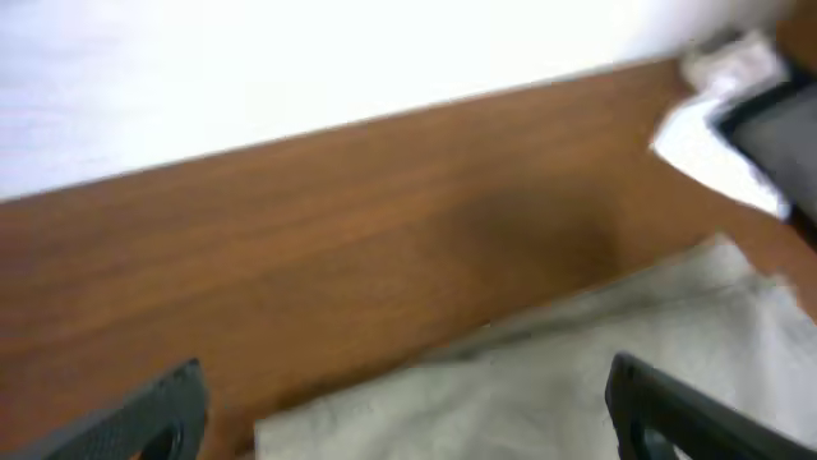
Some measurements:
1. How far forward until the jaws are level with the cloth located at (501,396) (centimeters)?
about 18.0 cm
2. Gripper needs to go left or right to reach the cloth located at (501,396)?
right
